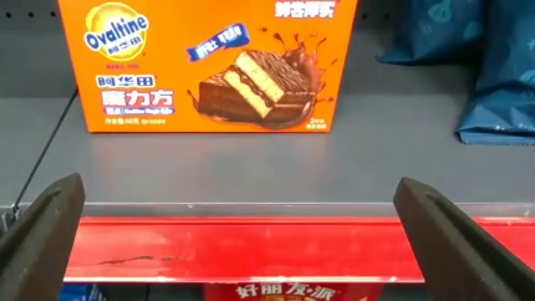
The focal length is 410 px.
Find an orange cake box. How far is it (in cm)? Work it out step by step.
Pixel: (208, 54)
Endpoints: (71, 55), (345, 55)
Size in pixels = 345 − 71 = 274 px
Physical size ≈ 18.3 cm
Distance = focal length × physical size / size in pixels = 410 × 18.3 / 274 = 27.4 cm
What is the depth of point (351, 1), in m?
0.26
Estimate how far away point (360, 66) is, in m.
0.39
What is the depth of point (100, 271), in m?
0.25
